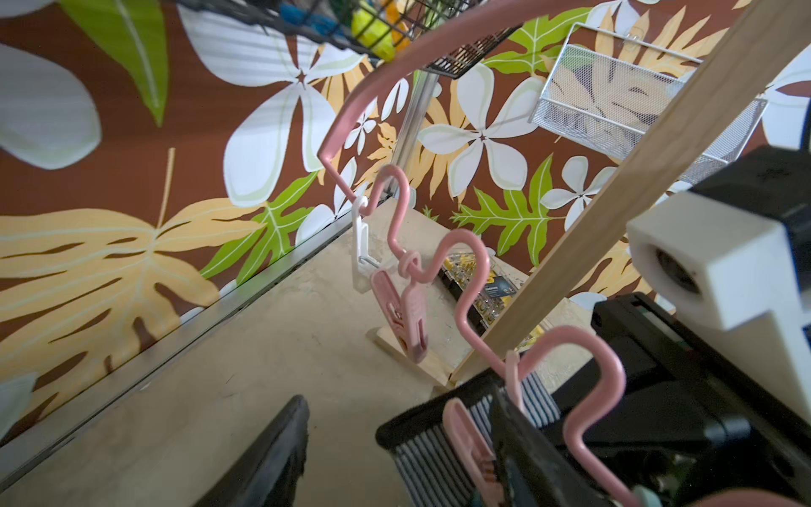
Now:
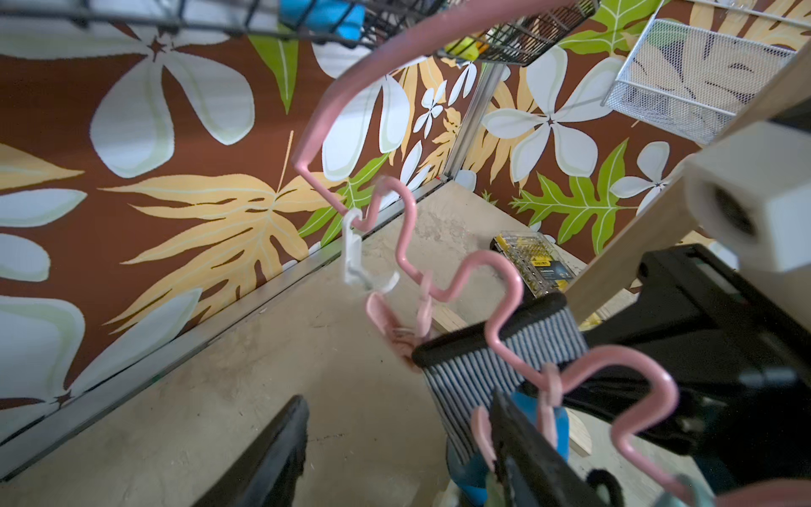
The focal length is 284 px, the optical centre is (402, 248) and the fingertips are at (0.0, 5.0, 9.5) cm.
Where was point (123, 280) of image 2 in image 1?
out of view
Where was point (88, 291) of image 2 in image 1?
out of view
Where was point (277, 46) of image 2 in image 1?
[127, 32]
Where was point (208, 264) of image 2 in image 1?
[42, 338]
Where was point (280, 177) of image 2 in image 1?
[160, 208]
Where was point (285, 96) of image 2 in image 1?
[153, 102]
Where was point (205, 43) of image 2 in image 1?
out of view
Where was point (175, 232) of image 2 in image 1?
out of view
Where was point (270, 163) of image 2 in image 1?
[141, 191]
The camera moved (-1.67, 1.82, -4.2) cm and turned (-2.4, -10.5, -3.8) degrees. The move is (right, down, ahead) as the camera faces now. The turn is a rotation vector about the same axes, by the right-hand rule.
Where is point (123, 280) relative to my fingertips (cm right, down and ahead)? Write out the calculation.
Match in image 1: out of view, so can't triangulate
Depth by eye ≈ 21.8 cm
Right of the camera ≈ -21.5 cm
Down from the camera ≈ 2.3 cm
From the fingertips = (right, down, depth) - fingertips = (-21.5, 2.3, 21.8) - (0.0, 5.0, 9.5) = (-21.5, -2.7, 12.3) cm
Is that point where the fingertips would close? no
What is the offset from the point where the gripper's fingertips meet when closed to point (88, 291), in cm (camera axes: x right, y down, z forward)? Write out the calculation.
Match in image 1: out of view, so can't triangulate
Depth by eye ≈ 20.1 cm
Right of the camera ≈ -22.3 cm
Down from the camera ≈ 2.9 cm
From the fingertips = (right, down, depth) - fingertips = (-22.3, 2.9, 20.1) - (0.0, 5.0, 9.5) = (-22.3, -2.1, 10.6) cm
Is that point where the fingertips would close? no
